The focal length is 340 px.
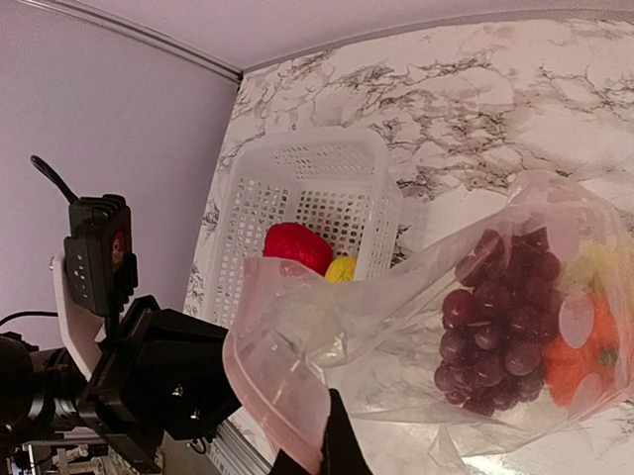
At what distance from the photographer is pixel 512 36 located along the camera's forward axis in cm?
30.4

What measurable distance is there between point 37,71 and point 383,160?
0.725 m

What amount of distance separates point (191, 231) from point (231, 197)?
0.397 metres

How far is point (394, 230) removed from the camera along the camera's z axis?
372 millimetres

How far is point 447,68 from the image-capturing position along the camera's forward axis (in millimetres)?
366

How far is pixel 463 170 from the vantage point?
34.0cm

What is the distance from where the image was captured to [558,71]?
0.265 m

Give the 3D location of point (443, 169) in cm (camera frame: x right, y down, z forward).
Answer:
(15.1, -7.3, 35.9)

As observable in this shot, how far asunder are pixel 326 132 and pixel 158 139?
0.538 metres

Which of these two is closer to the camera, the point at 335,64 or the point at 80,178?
the point at 335,64

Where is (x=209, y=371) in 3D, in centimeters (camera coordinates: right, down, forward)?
(-5.0, 6.9, 15.9)

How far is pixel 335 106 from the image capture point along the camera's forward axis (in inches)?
19.67

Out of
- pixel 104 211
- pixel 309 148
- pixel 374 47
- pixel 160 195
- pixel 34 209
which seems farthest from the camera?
pixel 160 195

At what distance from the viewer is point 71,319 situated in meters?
0.141

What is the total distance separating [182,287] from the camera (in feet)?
2.745

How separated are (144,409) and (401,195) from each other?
32.9 centimetres

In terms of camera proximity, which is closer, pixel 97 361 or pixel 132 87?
pixel 97 361

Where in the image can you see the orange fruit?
(584, 350)
